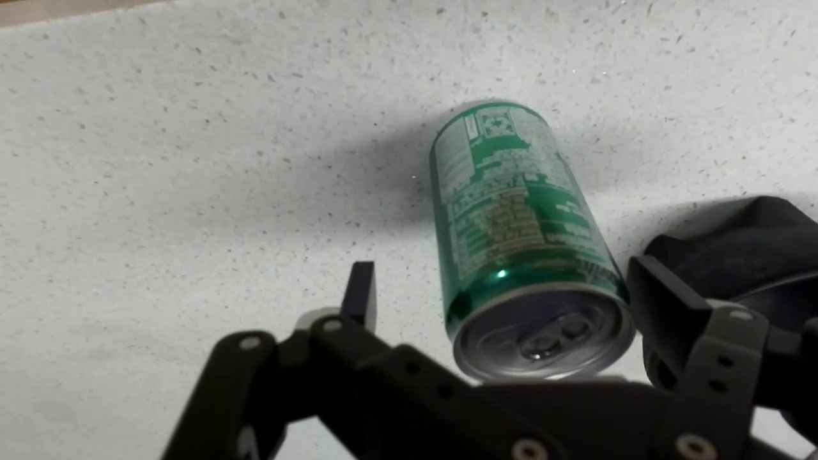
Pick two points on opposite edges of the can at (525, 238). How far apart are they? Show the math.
True size ≈ 5.2 cm
Edges: (438, 247), (600, 231)
Apparent size = √((600 - 438)² + (247 - 231)²) = 163 px
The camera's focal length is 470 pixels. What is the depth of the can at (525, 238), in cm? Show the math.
Depth = focal length · true size / apparent size = 470 · 5.2 / 163 = 15.0 cm
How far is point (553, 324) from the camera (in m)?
0.134
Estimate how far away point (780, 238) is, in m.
0.206
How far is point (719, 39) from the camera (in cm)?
18.3
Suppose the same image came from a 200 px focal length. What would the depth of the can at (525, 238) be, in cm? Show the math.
Depth = focal length · true size / apparent size = 200 · 5.2 / 163 = 6.4 cm
